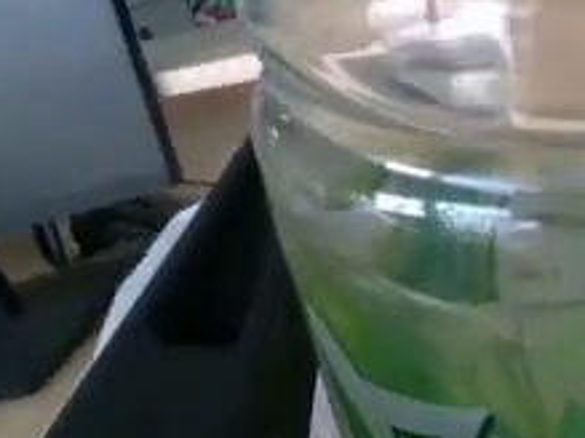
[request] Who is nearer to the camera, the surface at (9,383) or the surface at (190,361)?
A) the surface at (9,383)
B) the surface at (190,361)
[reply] B
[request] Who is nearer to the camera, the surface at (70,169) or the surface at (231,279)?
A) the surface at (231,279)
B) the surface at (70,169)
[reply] A
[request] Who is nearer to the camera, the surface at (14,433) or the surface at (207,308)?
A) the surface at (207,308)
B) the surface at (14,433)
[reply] A
